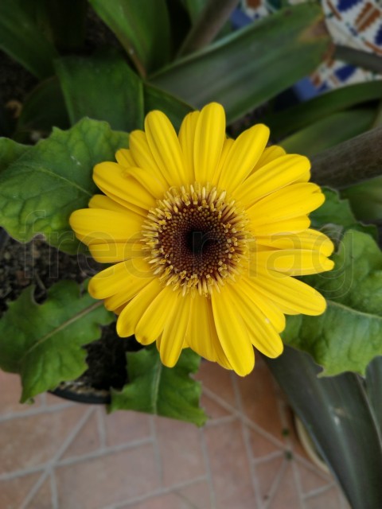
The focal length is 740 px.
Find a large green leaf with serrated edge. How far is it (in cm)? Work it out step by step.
Position in the image: (161, 386)
Edge pixels: (129, 379), (200, 395)
Apparent size = sqrt((200 - 129)**2 + (395 - 379)**2) = 73 px
Real size ~ 3.3 cm
Distance from the camera = focal length * real size / apparent size = 740 * 3.3 / 73 = 33.5 cm
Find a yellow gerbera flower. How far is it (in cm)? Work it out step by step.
Position in the image: (204, 239)
Edge pixels: (146, 118), (270, 356)
Apparent size = sqrt((270 - 146)**2 + (356 - 118)**2) = 268 px
Real size ~ 9.8 cm
Distance from the camera = focal length * real size / apparent size = 740 * 9.8 / 268 = 27.1 cm
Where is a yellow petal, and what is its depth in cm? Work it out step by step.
Position in the image: (232, 332)
Edge pixels: (221, 289), (246, 374)
Apparent size = sqrt((246 - 221)**2 + (374 - 289)**2) = 89 px
Real size ~ 3.2 cm
Distance from the camera = focal length * real size / apparent size = 740 * 3.2 / 89 = 26.6 cm
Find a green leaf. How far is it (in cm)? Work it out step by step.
Position in the image: (251, 62)
Edge pixels: (174, 94), (324, 32)
Apparent size = sqrt((324 - 174)**2 + (94 - 32)**2) = 162 px
Real size ~ 7.8 cm
Distance from the camera = focal length * real size / apparent size = 740 * 7.8 / 162 = 35.6 cm
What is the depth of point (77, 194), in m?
0.285
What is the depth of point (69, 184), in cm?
28.4
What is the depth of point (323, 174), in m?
0.314
